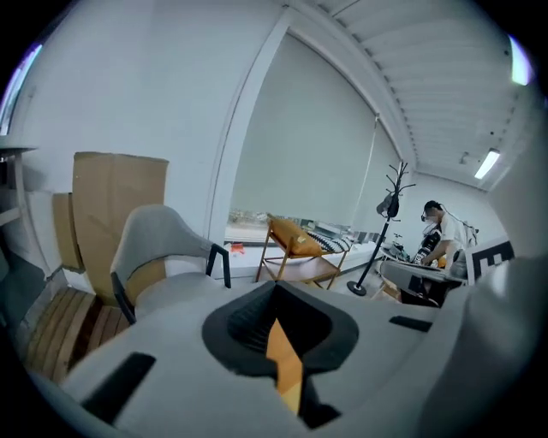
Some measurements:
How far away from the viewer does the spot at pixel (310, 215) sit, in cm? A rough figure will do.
131 cm
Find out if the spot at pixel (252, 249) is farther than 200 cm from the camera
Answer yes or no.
no
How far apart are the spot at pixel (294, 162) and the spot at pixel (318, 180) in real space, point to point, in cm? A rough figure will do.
34 cm
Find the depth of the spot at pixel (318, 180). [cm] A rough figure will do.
121 cm
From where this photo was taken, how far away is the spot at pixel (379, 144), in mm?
1564 mm
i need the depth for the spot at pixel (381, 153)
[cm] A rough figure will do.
166 cm
